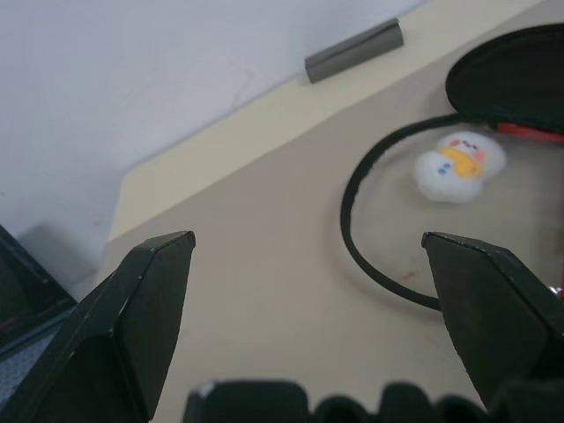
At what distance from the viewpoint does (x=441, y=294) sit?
93 millimetres

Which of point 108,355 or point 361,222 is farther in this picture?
point 361,222

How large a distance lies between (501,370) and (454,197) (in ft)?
0.744

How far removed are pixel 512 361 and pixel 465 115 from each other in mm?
301

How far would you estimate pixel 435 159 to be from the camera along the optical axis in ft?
0.895

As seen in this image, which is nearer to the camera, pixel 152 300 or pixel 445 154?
pixel 152 300

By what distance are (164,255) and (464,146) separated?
0.263 meters

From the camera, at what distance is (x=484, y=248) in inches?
3.10

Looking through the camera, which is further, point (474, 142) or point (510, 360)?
point (474, 142)

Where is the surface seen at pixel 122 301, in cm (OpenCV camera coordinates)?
(-2.9, 1.6, 6.3)

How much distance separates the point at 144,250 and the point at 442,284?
7.6 cm

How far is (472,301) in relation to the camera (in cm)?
7.9

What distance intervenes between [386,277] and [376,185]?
11.9 centimetres

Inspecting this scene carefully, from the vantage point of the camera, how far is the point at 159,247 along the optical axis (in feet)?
0.262

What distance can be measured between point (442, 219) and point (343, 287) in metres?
0.097

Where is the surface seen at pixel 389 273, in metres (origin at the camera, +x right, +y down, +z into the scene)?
(0.084, 0.046, 0.270)

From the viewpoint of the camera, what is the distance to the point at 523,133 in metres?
0.252

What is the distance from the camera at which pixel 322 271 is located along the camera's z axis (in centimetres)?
30.2

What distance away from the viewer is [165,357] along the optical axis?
3.06 inches

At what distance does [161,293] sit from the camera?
7.7 centimetres

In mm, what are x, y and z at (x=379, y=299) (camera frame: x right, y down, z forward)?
(73, 63, 259)

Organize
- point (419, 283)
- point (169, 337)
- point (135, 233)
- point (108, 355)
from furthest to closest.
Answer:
1. point (135, 233)
2. point (419, 283)
3. point (169, 337)
4. point (108, 355)

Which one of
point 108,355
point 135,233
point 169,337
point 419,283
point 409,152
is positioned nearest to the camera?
point 108,355
